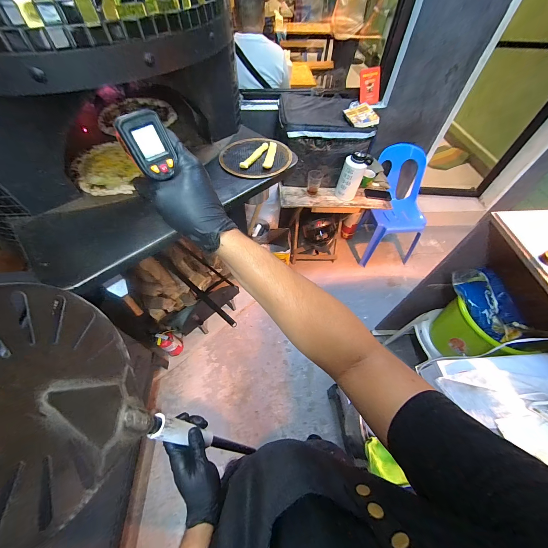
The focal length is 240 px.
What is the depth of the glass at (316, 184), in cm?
143.7
